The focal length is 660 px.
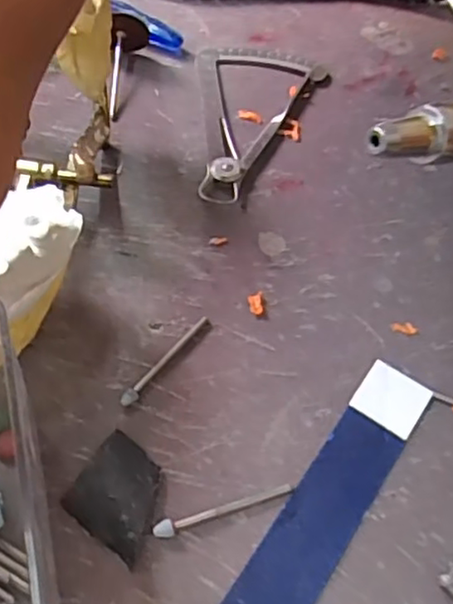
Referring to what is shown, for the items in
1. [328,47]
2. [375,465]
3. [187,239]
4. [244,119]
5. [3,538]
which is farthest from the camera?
[328,47]

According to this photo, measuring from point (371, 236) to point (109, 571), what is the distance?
0.493 ft

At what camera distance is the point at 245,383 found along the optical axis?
0.218 metres

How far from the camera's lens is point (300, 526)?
193 millimetres

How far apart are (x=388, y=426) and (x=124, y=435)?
8.4cm

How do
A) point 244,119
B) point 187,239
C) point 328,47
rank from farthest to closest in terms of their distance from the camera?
point 328,47, point 244,119, point 187,239

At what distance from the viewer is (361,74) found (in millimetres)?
304

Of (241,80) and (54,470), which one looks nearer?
(54,470)

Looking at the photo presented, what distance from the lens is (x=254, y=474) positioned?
0.661ft

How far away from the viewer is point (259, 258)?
24.4cm

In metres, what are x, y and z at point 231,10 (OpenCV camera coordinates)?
(0.002, -0.147, 0.326)

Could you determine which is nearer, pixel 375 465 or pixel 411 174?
pixel 375 465

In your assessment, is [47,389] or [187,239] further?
[187,239]

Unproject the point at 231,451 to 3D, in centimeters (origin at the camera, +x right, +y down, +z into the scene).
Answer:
(0.1, 4.6, 20.5)

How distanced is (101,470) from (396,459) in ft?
0.297

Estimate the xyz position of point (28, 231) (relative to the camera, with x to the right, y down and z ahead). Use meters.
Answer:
(-0.059, -0.021, 0.194)

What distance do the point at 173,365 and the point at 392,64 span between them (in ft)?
0.614

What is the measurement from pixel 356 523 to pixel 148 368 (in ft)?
0.265

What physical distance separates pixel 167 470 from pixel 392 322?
0.093m

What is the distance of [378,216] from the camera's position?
25.8cm

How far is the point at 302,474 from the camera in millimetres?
202

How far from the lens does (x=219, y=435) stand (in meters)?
0.208

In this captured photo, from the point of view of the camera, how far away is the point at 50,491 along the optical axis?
19.7 centimetres
